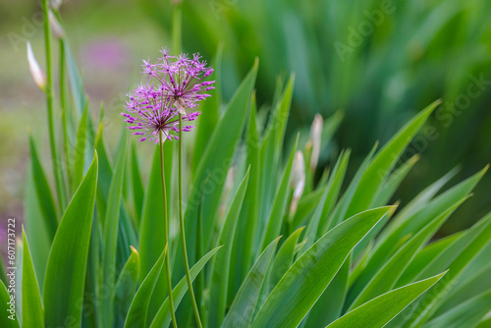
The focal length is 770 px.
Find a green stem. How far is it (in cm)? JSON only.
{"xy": [64, 107], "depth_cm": 75.8}
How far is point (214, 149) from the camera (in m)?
0.759
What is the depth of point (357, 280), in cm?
74.0
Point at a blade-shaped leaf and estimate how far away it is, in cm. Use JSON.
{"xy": [386, 162], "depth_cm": 75.4}
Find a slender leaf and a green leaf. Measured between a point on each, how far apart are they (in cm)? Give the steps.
Slender leaf: pixel (279, 203), depth ≈ 71.9 cm
Green leaf: pixel (216, 167), depth ≈ 75.2 cm
Gap across the image ≈ 6.8 cm
Depth gap = 75.2 - 71.9 = 3.3 cm
Total distance = √(gap across the image² + depth gap²) = √(6.8² + 3.3²) = 7.6 cm
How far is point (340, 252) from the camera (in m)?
0.621
